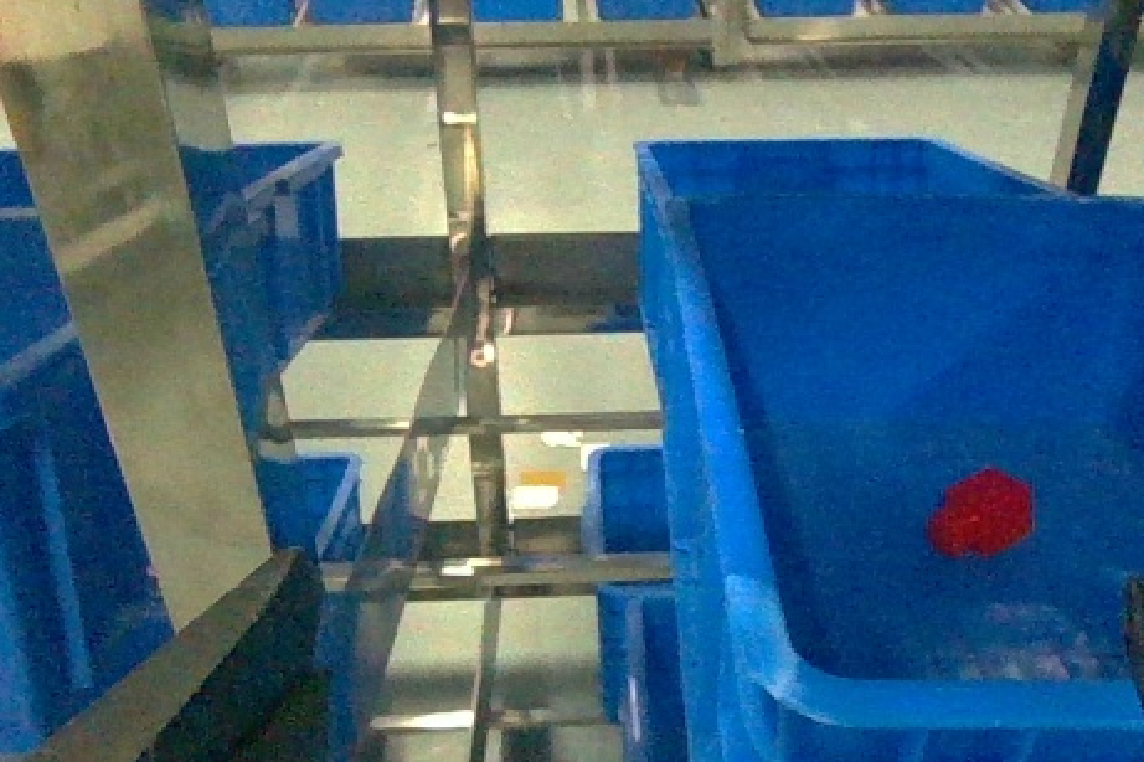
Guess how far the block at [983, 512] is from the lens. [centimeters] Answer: about 55.9 cm
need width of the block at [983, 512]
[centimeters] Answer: about 5.6 cm
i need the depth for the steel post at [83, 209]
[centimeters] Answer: about 24.2 cm
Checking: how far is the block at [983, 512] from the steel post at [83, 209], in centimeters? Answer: about 47.1 cm
